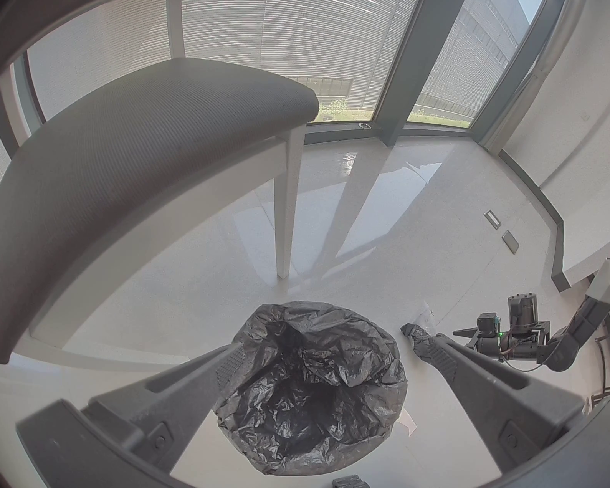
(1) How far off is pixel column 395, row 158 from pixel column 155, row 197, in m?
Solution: 1.075 metres
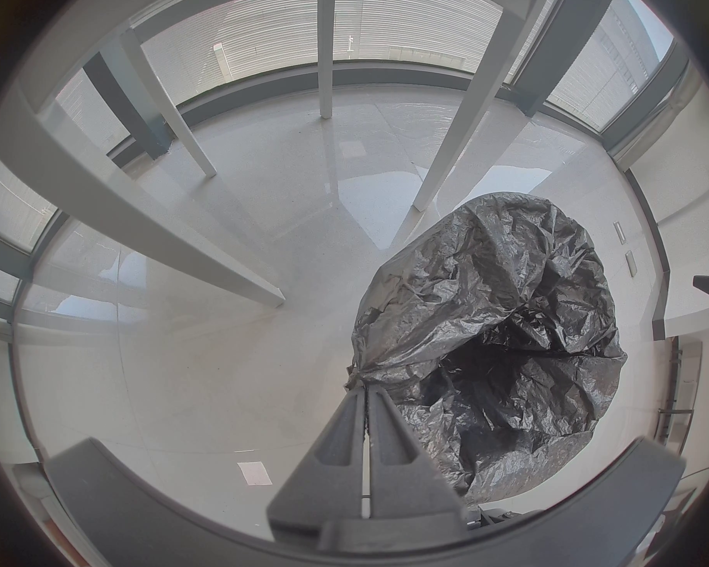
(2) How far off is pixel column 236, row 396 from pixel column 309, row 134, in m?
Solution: 0.591 metres
